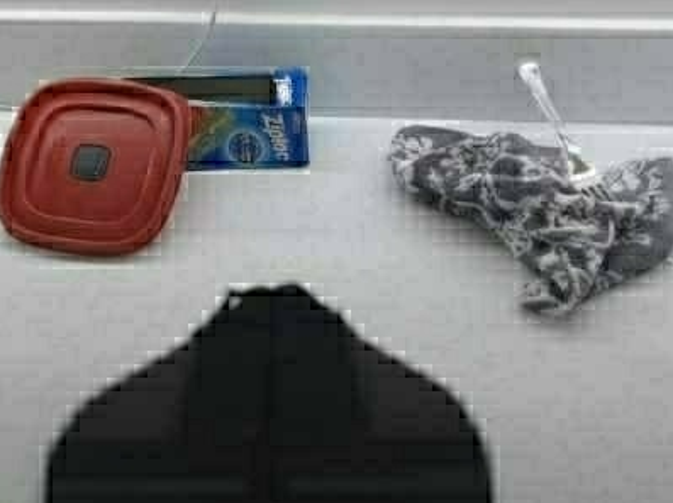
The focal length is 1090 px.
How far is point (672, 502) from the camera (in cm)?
59.8
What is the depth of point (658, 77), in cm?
84.0
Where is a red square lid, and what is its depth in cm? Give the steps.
Pixel: (94, 160)
Edge pixels: (71, 251), (114, 80)
Span in pixels = sqrt((114 - 71)^2 + (251 - 80)^2) = 176 px
Real span ≈ 13.6 cm
Distance = focal length * real span / span in pixels = 1090 * 13.6 / 176 = 84.2 cm
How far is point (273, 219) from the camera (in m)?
0.804
